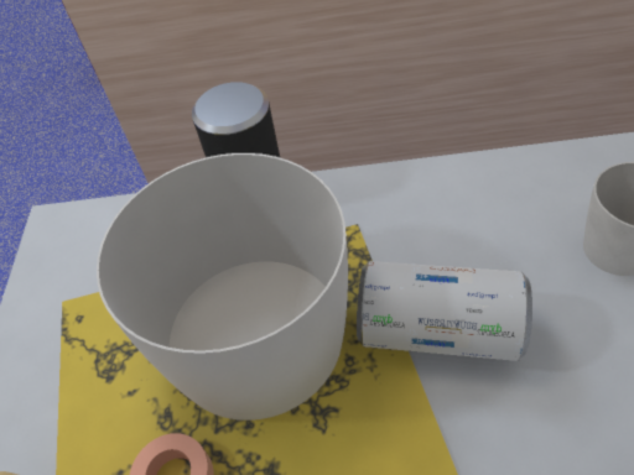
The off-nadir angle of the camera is 39 deg.
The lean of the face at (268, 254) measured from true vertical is 8 deg.
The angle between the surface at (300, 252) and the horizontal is 83 deg.
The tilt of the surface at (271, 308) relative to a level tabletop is 0 deg.
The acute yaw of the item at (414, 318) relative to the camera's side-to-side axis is 9 deg.
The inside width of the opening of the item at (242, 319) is 16.1 centimeters.
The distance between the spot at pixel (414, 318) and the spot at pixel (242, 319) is 15.0 centimeters.
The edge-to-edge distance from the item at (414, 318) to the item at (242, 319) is 0.8 centimeters.
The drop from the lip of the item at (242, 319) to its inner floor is 12.2 centimeters.
